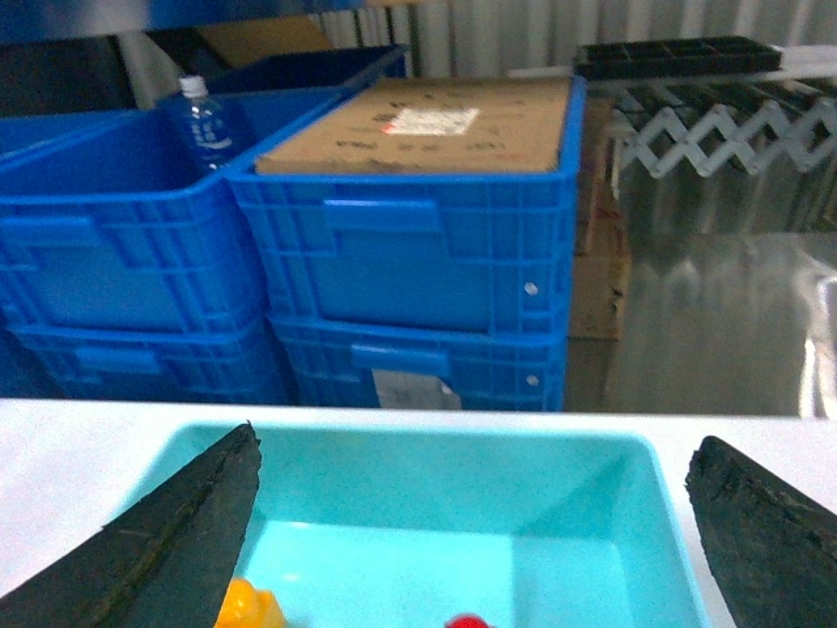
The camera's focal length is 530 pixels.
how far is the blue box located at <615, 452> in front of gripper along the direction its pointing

17.0 centimeters

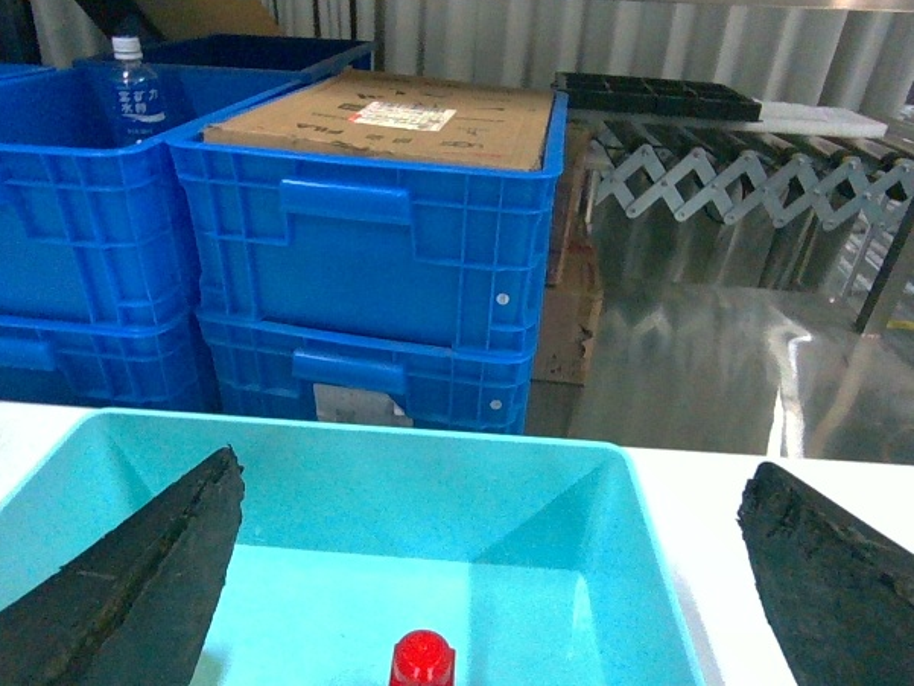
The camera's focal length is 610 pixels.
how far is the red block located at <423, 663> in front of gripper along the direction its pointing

9.5 centimeters

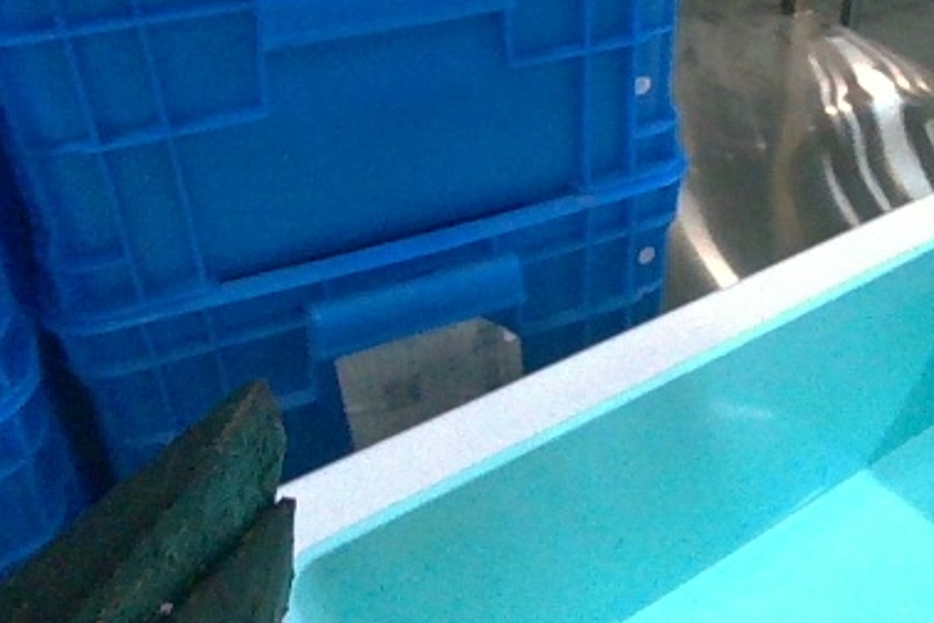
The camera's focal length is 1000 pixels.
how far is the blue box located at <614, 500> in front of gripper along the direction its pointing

15.0 centimeters

